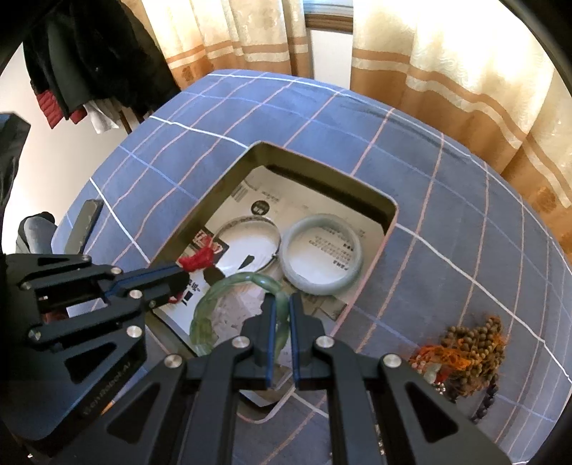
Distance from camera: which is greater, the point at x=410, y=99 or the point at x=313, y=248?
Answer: The point at x=410, y=99
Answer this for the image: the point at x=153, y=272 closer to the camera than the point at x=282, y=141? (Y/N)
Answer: Y
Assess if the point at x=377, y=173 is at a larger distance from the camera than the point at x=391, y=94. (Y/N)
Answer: N
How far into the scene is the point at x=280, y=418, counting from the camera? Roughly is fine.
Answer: ~142 millimeters
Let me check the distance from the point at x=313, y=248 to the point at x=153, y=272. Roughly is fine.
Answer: ~135 millimeters
